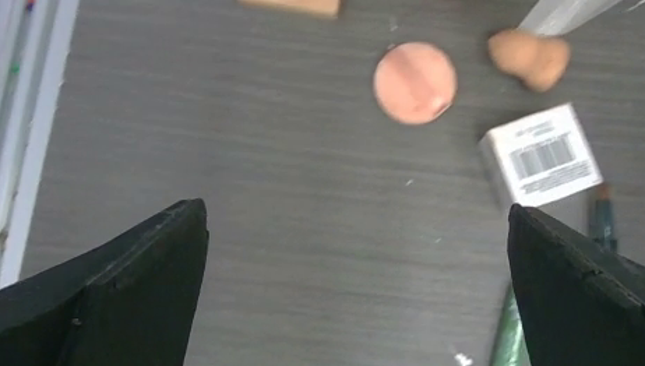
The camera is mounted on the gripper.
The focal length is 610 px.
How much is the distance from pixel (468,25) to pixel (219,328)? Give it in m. 0.282m
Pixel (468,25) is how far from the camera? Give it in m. 0.437m
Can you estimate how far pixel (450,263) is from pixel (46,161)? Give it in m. 0.304m
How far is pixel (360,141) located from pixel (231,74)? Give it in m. 0.110m
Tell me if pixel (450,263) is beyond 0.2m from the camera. Yes
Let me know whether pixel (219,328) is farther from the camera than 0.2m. Yes
